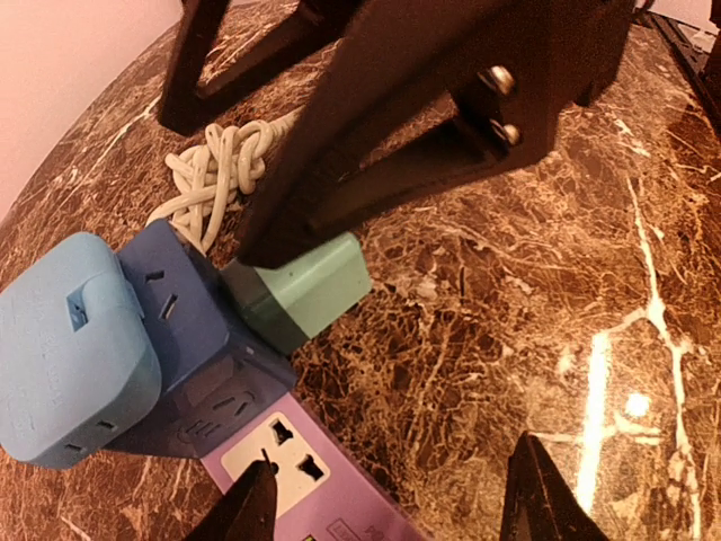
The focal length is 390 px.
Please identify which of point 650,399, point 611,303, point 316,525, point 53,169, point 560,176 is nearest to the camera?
point 316,525

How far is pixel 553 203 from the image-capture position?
0.21 meters

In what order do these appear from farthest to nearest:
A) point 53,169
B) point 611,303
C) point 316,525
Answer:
1. point 53,169
2. point 611,303
3. point 316,525

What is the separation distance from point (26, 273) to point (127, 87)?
416 mm

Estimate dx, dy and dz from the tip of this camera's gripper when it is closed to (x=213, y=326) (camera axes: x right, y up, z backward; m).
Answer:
(-0.040, 0.039, -0.008)

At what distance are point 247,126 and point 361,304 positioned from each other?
0.13m

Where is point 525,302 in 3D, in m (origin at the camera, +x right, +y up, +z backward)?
(0.089, -0.016, -0.184)

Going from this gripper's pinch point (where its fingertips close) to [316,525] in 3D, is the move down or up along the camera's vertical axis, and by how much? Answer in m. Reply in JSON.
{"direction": "down", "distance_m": 0.039}

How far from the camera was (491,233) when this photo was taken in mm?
207

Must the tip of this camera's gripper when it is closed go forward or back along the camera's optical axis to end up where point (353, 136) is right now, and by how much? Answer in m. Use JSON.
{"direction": "back", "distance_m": 0.034}

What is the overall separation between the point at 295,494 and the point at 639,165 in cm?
29.2

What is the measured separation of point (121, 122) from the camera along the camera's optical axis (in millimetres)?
346

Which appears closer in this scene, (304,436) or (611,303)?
(304,436)

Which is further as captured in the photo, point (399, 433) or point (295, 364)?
point (295, 364)

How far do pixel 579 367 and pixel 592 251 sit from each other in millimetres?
70

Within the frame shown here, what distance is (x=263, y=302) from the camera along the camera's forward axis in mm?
117

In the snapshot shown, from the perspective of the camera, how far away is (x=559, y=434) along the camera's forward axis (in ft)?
0.49

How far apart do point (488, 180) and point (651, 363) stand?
0.475 feet

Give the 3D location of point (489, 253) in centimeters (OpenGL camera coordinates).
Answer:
(7.5, 1.0, -20.2)

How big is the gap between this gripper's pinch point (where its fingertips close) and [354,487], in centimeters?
4.3

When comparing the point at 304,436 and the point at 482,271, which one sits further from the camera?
the point at 482,271

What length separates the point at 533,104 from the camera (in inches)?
2.50

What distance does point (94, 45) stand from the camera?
1.305 ft

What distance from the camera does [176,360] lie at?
97mm

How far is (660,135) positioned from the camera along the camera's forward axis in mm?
228

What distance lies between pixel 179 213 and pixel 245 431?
134 millimetres

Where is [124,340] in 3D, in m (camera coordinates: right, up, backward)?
(-0.058, -0.018, -0.086)
